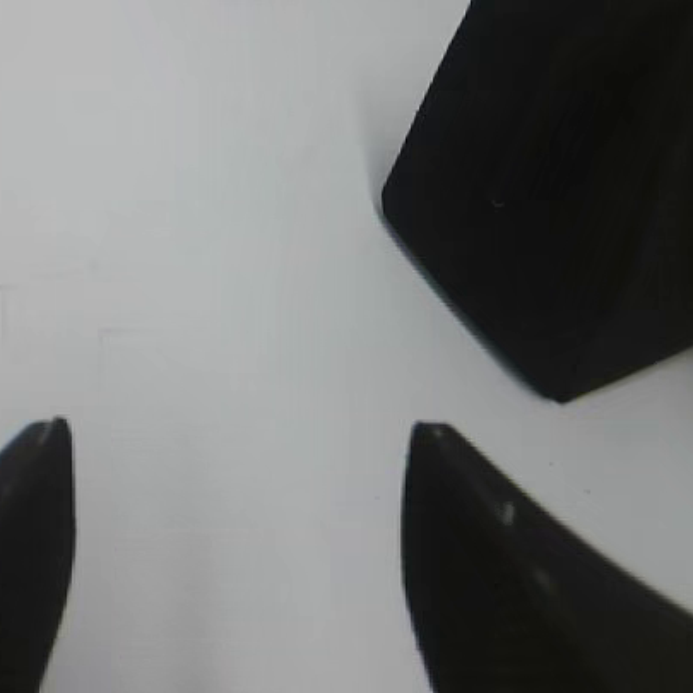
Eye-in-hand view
The bag at (580,163) is located 26 centimetres from the end effector's fingertips.
